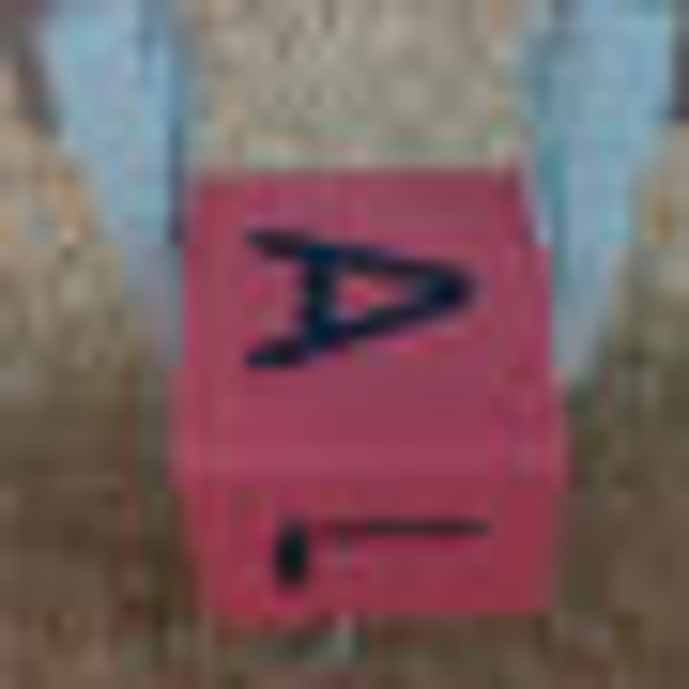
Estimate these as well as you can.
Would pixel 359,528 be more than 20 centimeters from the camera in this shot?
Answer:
No
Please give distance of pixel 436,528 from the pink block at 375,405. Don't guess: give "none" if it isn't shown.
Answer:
1.6 centimeters
